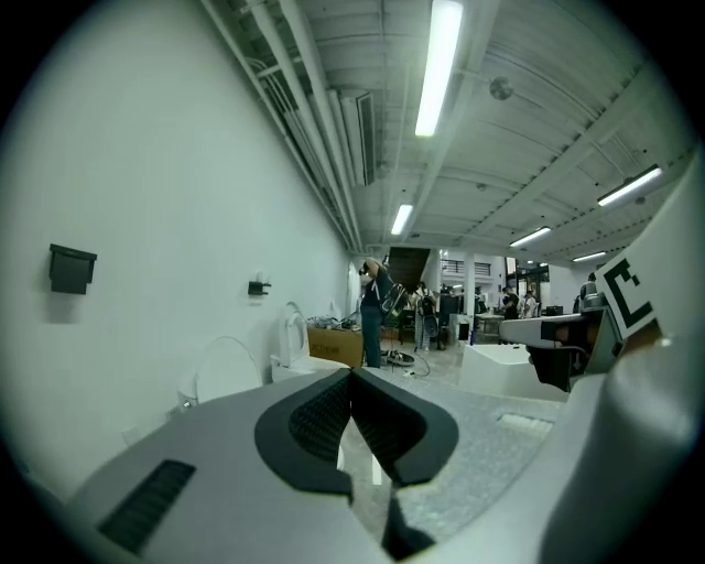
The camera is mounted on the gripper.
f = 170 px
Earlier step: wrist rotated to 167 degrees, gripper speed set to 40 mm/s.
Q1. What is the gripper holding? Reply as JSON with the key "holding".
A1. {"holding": null}

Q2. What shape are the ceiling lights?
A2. The ceiling lights are long, thin rectangles.

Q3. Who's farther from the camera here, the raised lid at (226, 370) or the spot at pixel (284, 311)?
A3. the spot at pixel (284, 311)

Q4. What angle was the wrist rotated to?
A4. The wrist was rotated to 167 degrees.

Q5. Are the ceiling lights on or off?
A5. The ceiling lights are on.

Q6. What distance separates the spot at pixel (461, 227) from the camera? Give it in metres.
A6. 3.51m

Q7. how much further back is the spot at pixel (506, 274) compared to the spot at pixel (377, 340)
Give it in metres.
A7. 1.81m

